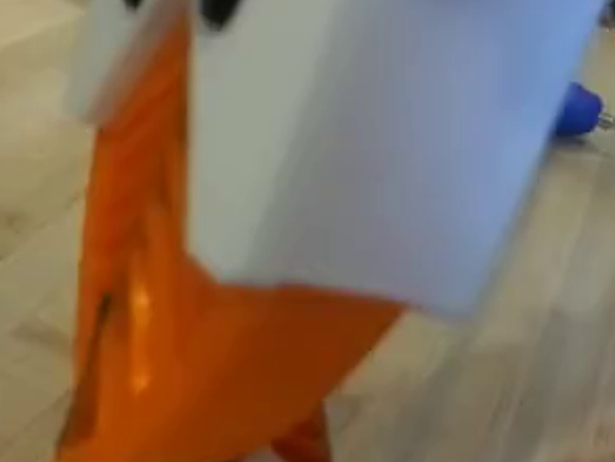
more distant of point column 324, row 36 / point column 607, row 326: point column 607, row 326
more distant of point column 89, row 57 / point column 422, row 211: point column 89, row 57
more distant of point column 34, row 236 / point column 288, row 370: point column 34, row 236
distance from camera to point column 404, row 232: 89 millimetres
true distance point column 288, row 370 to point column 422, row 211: 29 millimetres
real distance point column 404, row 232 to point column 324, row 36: 24 millimetres
